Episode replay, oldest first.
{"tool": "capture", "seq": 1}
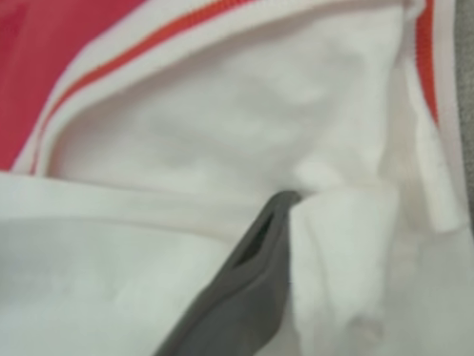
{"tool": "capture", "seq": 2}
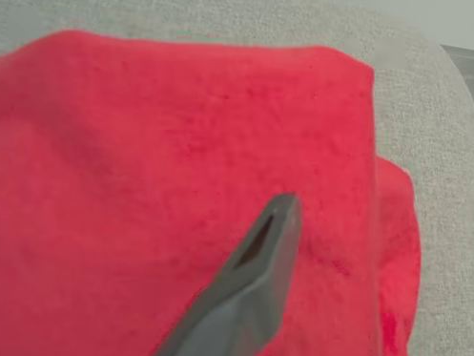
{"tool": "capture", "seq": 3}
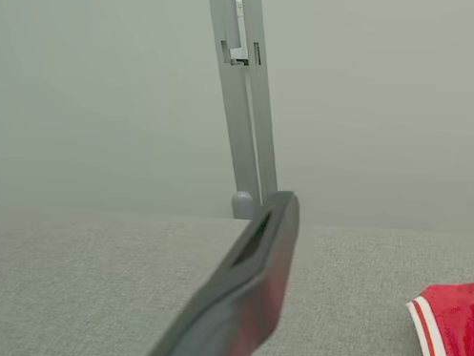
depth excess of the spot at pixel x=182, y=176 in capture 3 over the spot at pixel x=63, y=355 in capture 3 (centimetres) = 54.9
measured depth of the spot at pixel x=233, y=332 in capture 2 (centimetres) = 8.0
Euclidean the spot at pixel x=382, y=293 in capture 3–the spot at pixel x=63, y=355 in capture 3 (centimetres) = 23.0
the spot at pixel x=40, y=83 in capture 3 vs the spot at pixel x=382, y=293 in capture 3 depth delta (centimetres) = 56.1
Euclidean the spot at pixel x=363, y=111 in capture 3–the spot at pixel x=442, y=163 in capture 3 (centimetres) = 15.9
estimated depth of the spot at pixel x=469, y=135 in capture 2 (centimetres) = 29.5
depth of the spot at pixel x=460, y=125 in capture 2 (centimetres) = 29.7
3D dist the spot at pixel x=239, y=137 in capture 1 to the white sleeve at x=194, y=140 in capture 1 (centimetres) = 0.9
